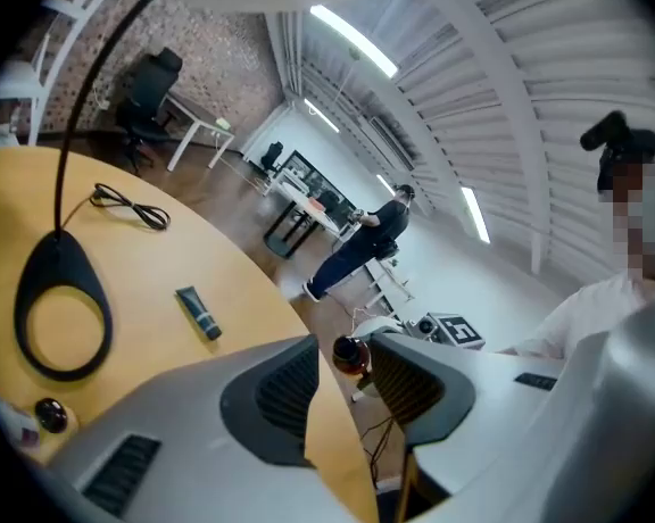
the spot at (478, 266) distance to camera: 3.0 metres.
range delta the spot at (330, 154) minus the spot at (345, 321): 2.3 metres.
the spot at (421, 301) camera distance: 3.8 metres.
